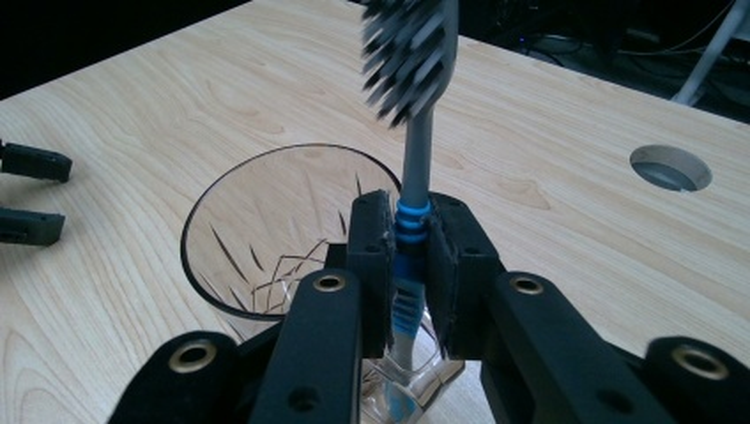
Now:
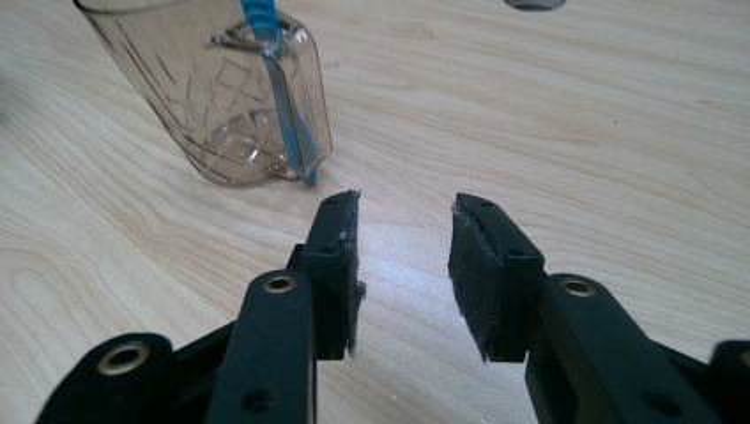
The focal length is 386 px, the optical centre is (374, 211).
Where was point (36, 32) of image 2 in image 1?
[128, 116]
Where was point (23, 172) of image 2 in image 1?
[88, 311]
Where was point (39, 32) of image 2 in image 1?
[131, 116]
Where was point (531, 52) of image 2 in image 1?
[670, 255]
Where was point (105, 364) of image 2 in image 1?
on the gripper
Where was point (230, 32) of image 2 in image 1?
hidden
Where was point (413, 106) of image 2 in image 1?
hidden
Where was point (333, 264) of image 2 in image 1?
on the gripper
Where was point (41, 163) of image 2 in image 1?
[107, 302]
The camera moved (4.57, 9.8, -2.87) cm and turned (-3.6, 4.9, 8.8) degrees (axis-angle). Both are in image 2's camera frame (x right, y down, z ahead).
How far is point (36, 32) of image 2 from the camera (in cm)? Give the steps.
Match in image 1: (128, 116)
Lens distortion: small
With the camera's turn undone = (128, 116) rotated by (3.6, -4.9, -8.8) degrees = (60, 128)
Disparity in y = 128 - 32 = 96 px
Pixels from centre = 128 - 211 = -83 px
Depth = (focal length * move down - pixels from centre * move ahead) / disparity = (386 * 9.8 - (-83) * (-2.87)) / 96 = (3782.8 - 238.21) / 96 = 3544.59 / 96 = 36.9 cm
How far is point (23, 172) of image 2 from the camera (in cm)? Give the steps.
Match in image 1: (88, 311)
Lens distortion: small
With the camera's turn undone = (88, 311) rotated by (3.6, -4.9, -8.8) degrees = (58, 338)
Disparity in y = 338 - 172 = 166 px
Pixels from centre = 338 - 211 = 127 px
Depth = (focal length * move down - pixels from centre * move ahead) / disparity = (386 * 9.8 - 127 * (-2.87)) / 166 = (3782.8 - (-364.49)) / 166 = 4147.29 / 166 = 25.0 cm
